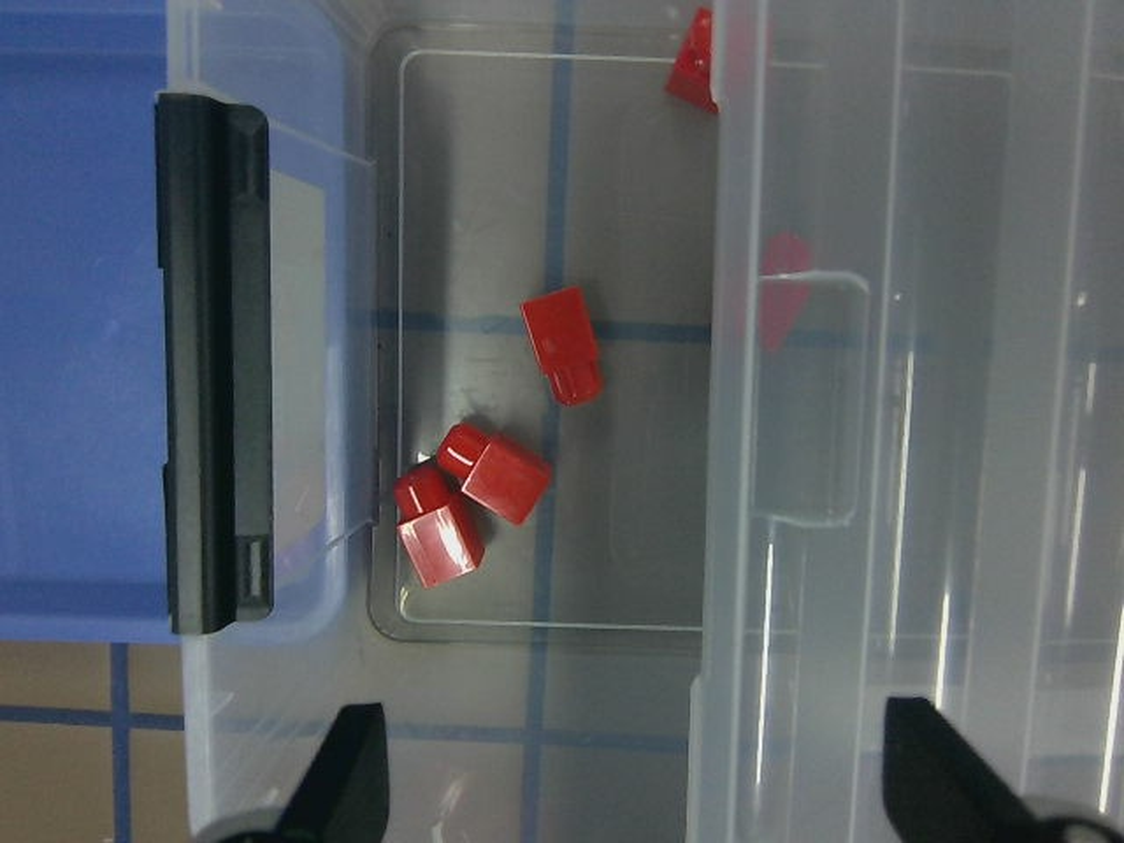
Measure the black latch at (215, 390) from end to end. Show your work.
Physical size ≈ 17.5 cm
Endpoints: (211, 98), (219, 627)
Size in pixels = √((219 - 211)² + (627 - 98)²) = 529 px
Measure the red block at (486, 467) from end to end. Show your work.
Physical size ≈ 5.8 cm
Endpoints: (442, 441), (539, 498)
Size in pixels = √((539 - 442)² + (498 - 441)²) = 113 px
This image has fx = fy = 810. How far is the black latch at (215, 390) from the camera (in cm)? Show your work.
Depth = focal length × physical size / size in pixels = 810 × 17.5 / 529 = 26.8 cm
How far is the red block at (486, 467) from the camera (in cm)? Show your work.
Depth = focal length × physical size / size in pixels = 810 × 5.8 / 113 = 41.6 cm
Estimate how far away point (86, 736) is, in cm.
47.0
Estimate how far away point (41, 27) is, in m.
0.399
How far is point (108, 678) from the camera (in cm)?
46.5
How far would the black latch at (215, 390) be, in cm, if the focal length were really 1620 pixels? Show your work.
Depth = focal length × physical size / size in pixels = 1620 × 17.5 / 529 = 53.6 cm
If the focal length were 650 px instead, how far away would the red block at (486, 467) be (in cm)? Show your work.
Depth = focal length × physical size / size in pixels = 650 × 5.8 / 113 = 33.4 cm
